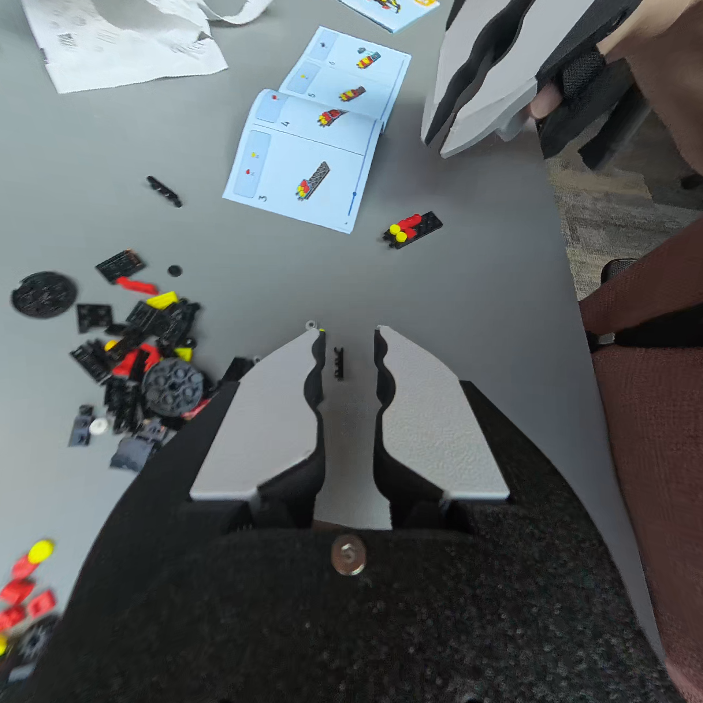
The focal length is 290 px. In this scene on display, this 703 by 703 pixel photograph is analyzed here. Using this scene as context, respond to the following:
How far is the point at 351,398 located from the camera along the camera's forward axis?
18.7 centimetres

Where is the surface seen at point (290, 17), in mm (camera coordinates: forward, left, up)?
(319, 66, 362)

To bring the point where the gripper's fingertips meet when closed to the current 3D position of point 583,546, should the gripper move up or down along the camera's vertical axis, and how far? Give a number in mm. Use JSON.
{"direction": "down", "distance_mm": 45}

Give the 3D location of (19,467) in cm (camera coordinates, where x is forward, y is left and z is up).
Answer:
(15.2, 17.1, -6.0)

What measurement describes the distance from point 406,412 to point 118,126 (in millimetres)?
325

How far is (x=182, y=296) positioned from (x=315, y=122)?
0.174 metres

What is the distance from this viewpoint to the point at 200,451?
71mm

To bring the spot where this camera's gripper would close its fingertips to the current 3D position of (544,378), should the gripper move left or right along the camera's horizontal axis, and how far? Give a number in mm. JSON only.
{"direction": "right", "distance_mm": 138}

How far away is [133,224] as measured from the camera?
21.0cm

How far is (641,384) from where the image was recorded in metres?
0.187

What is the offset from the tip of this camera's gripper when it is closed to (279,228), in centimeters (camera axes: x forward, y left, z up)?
(8.2, 5.4, 8.4)

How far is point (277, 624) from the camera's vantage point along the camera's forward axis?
0.137ft

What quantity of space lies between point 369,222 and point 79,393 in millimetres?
223

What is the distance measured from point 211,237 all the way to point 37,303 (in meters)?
0.109

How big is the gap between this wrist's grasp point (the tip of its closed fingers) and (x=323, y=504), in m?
0.098

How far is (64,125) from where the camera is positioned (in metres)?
0.231

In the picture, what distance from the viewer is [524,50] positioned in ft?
0.522

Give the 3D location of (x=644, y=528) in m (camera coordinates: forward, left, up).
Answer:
(0.173, -0.172, -0.104)

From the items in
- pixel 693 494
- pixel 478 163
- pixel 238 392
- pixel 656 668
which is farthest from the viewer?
pixel 478 163

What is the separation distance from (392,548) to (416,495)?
1.9cm

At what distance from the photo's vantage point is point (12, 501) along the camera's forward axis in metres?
0.147

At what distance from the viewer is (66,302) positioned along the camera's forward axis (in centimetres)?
18.2

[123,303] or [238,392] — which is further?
[123,303]

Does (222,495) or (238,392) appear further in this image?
(238,392)

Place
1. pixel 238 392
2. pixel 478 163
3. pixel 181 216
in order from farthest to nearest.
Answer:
pixel 478 163 > pixel 181 216 > pixel 238 392

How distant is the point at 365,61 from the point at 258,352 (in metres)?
0.335

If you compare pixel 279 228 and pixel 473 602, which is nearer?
pixel 473 602
